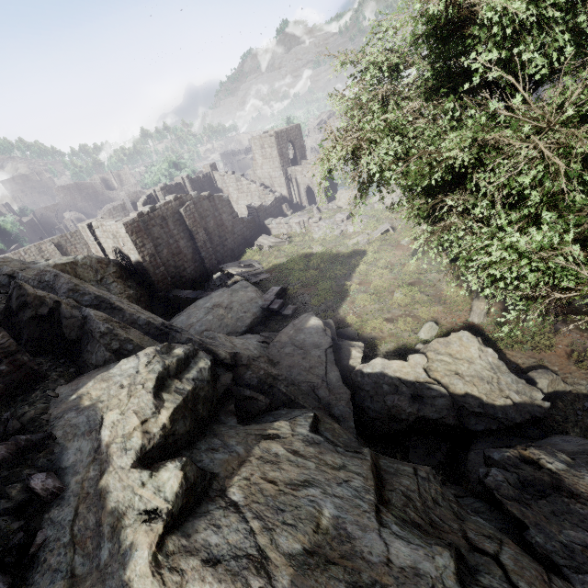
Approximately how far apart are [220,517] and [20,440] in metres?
3.74

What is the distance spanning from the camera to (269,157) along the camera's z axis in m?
38.6

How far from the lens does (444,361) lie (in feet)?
30.3

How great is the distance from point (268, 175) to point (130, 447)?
4028 centimetres

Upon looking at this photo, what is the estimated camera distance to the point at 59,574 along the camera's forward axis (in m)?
3.50

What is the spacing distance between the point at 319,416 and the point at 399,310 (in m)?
10.2

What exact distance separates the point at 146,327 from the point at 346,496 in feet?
28.4

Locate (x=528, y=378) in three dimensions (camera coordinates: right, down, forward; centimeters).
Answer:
(755, 273, 946)

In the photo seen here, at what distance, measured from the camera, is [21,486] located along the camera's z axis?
4.31m

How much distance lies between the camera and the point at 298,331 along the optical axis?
13805 millimetres

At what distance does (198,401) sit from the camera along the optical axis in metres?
6.09

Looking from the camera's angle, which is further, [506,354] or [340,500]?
[506,354]

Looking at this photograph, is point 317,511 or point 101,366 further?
point 101,366

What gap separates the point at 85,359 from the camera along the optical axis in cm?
782

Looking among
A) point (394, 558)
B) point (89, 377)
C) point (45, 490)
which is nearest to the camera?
point (394, 558)

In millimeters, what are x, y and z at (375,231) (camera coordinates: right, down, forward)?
(6763, -5158, 24453)

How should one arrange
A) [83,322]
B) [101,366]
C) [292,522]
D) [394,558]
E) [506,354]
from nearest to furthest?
1. [394,558]
2. [292,522]
3. [101,366]
4. [83,322]
5. [506,354]

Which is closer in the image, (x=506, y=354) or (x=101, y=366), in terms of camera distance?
(x=101, y=366)

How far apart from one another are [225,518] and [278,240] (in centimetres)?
2734

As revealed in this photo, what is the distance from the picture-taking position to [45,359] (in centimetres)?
767

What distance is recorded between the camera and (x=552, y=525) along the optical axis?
4.16m

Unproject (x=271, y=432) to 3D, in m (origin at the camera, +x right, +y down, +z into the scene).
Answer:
(-0.43, 2.64, 5.61)

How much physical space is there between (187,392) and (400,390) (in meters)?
6.53
